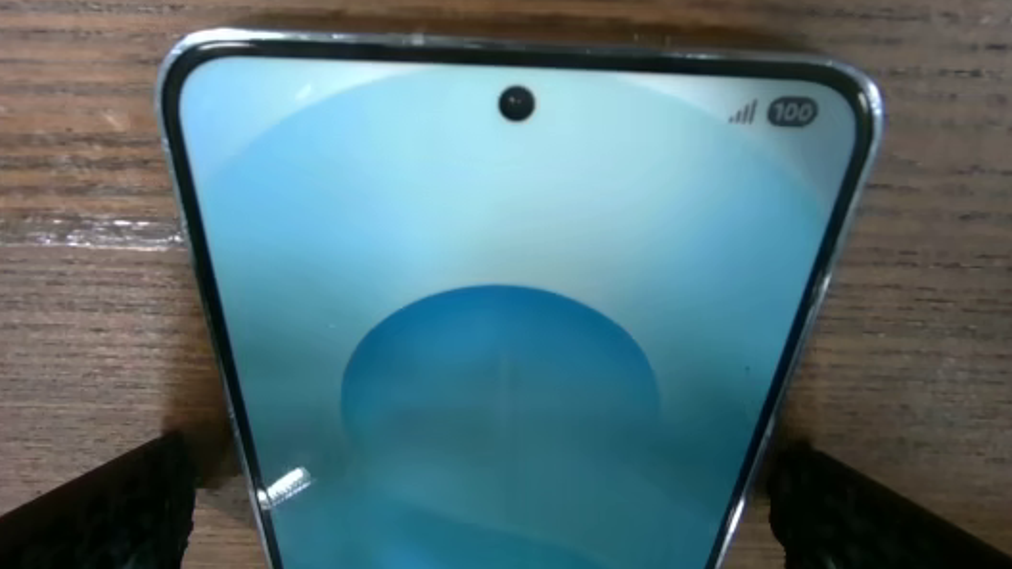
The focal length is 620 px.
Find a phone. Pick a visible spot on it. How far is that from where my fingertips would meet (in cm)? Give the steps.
Where the fingertips would meet: pixel (489, 475), depth: about 9.5 cm
Phone: pixel (514, 228), depth: about 7.4 cm
Ahead = object depth - fingertip depth = 7.4 - 9.5 = -2.1 cm
Right of the fingertips: about 0.3 cm
Down from the fingertips: about -3.7 cm
Straight-line distance = sqrt(ahead^2 + right^2 + down^2) = sqrt((-2.1)^2 + 0.3^2 + (-3.7)^2) = 4.3 cm
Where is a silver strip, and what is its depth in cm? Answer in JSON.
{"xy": [229, 35], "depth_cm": 6.7}
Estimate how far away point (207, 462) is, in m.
0.100
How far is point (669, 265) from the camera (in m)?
0.076
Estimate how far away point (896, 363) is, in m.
0.091
